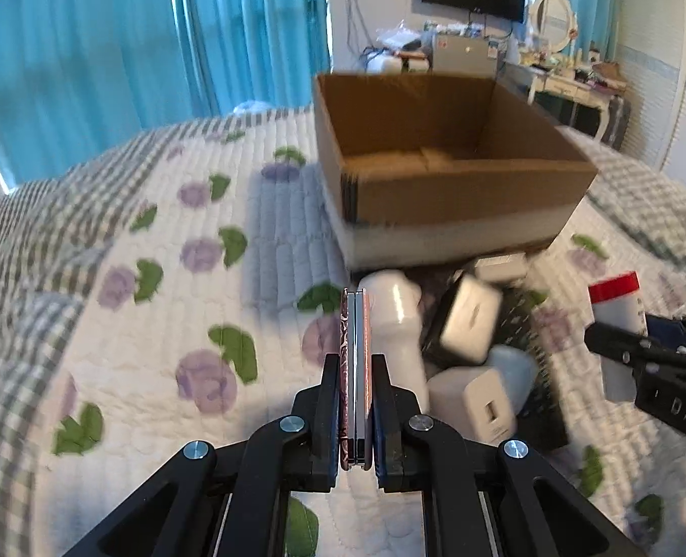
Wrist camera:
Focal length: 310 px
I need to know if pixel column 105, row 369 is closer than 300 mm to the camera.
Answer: yes
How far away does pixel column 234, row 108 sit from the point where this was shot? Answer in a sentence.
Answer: I'd estimate 1756 mm.
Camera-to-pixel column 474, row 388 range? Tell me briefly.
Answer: About 158 mm from the camera.
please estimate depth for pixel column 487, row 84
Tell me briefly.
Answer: Around 283 mm.
